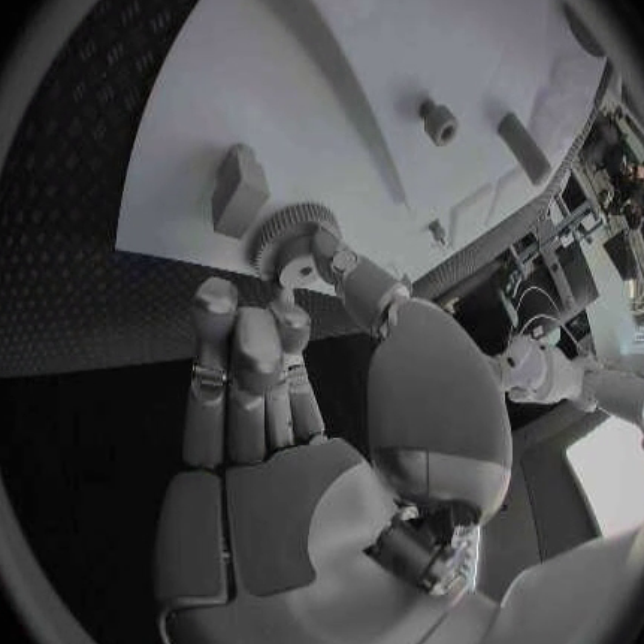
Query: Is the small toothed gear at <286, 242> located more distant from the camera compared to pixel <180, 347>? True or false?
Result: false
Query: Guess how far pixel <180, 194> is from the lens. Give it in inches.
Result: The camera is 2.8 inches from pixel <180, 194>.
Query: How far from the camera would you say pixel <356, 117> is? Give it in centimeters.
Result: Pixel <356, 117> sits about 7.3 centimeters away.
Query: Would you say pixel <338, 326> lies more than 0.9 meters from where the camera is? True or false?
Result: false
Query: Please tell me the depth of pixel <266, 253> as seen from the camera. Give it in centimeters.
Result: I'd say 11.6 centimeters.
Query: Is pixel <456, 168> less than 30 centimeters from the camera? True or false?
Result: true
